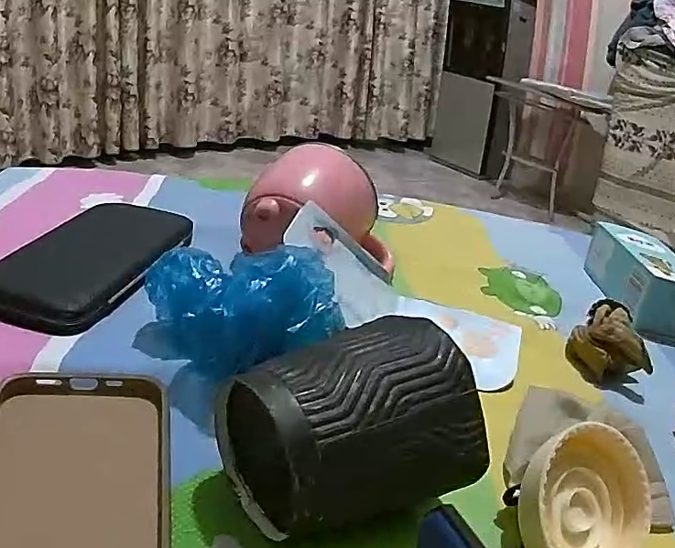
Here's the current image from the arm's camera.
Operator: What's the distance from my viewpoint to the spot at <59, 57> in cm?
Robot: 190 cm
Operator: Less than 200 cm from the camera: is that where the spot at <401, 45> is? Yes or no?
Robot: no
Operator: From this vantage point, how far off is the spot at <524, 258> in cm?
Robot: 46 cm
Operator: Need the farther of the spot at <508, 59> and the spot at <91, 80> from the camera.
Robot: the spot at <508, 59>
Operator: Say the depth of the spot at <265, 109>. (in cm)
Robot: 261 cm
